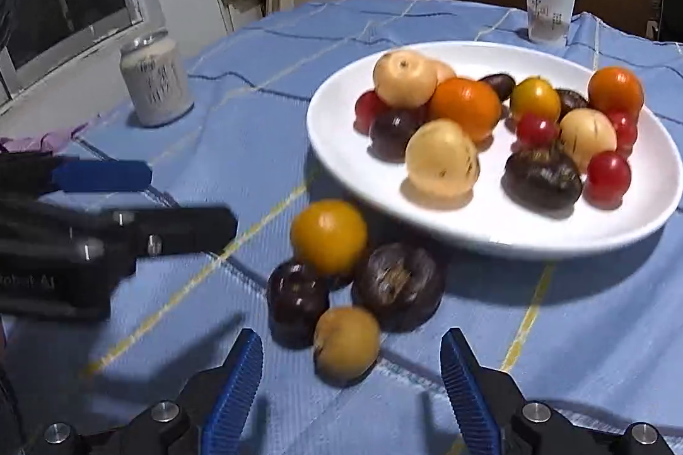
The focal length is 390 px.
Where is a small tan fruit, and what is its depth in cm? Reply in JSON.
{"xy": [346, 336], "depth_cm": 14.6}
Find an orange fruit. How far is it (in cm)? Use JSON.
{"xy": [328, 236], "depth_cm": 17.6}
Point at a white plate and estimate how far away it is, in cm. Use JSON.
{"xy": [647, 200], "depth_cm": 18.1}
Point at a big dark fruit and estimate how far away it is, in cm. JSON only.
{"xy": [398, 278], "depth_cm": 16.6}
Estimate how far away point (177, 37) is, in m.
1.23
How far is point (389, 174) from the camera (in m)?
0.23
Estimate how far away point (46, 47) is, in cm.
87.6
